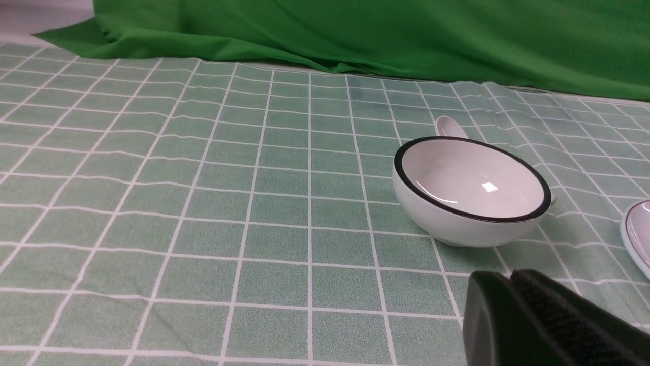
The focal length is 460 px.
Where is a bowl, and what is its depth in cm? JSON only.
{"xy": [473, 194], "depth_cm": 36.5}
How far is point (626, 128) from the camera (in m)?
0.576
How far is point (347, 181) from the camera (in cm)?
40.5
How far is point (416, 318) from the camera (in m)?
0.288
